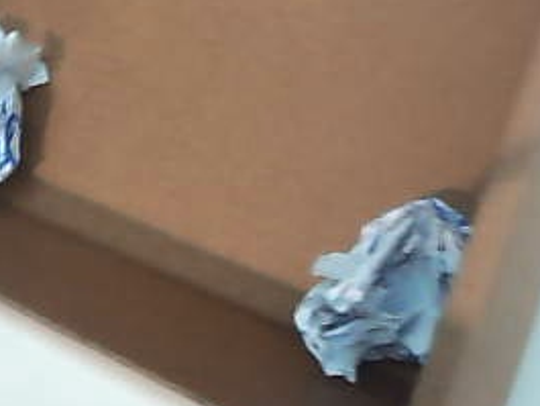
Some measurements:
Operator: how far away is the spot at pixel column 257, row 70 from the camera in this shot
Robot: 22.7 centimeters
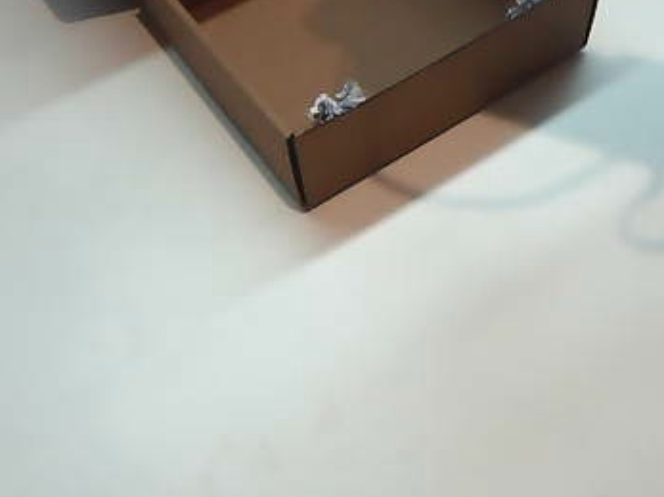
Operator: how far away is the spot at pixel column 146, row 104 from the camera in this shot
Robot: 53.1 centimeters
